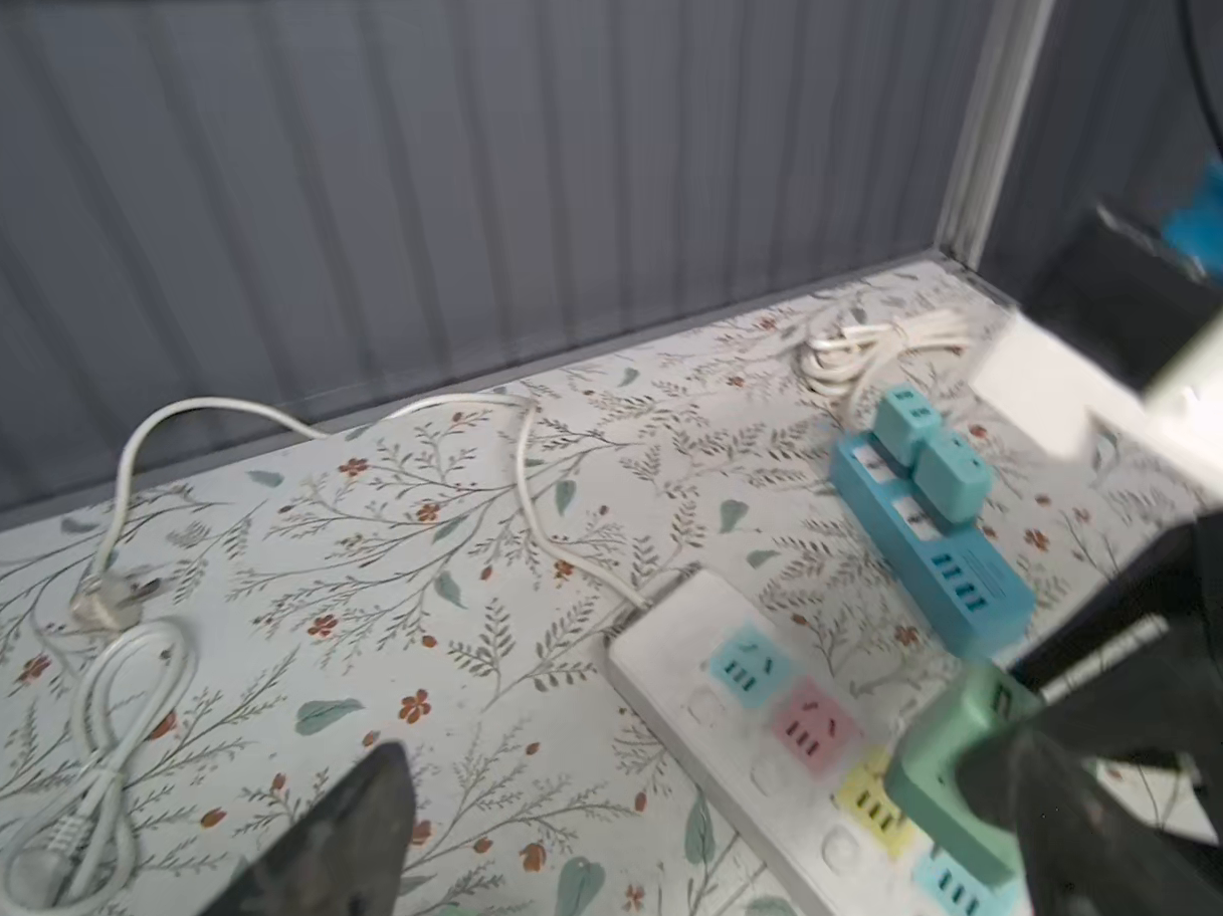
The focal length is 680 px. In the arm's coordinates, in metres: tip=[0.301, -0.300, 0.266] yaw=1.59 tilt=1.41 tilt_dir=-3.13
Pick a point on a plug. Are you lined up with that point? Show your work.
Plug: at (958, 750)
Going straight down, the gripper lands: below the picture
Error right in the picture ≈ 0.073 m
Error up in the picture ≈ 0.050 m
Picture right, in the arm's axes = (cos(yaw), sin(yaw)) = (cos(1.59), sin(1.59)) = (-0.019, 1.000)
Picture up, in the arm's axes = (-sin(yaw), cos(yaw)) = (-1.000, -0.019)
Move = error right × picture right + error up × picture up = 0.073 × (-0.019, 1.000) + 0.050 × (-1.000, -0.019) = (-0.051, 0.072) m
Goal = tip + move = (0.301, -0.300) + (-0.051, 0.072) = (0.250, -0.228) m
Distance to move = √((-0.051)² + 0.072²) = 0.088 m
Lined up (within 0.02 m)? 0.088 ≥ 0.02, so no
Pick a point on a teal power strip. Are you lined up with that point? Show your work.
Teal power strip: at (935, 521)
Going straight down, the gripper lands: below the picture
Error right in the picture ≈ 0.154 m
Error up in the picture ≈ 0.256 m
Picture right, in the arm's axes = (cos(yaw), sin(yaw)) = (cos(1.59), sin(1.59)) = (-0.019, 1.000)
Picture up, in the arm's axes = (-sin(yaw), cos(yaw)) = (-1.000, -0.019)
Move = error right × picture right + error up × picture up = 0.154 × (-0.019, 1.000) + 0.256 × (-1.000, -0.019) = (-0.259, 0.149) m
Goal = tip + move = (0.301, -0.300) + (-0.259, 0.149) = (0.042, -0.151) m
Distance to move = √((-0.259)² + 0.149²) = 0.299 m
Lined up (within 0.02 m)? 0.299 ≥ 0.02, so no
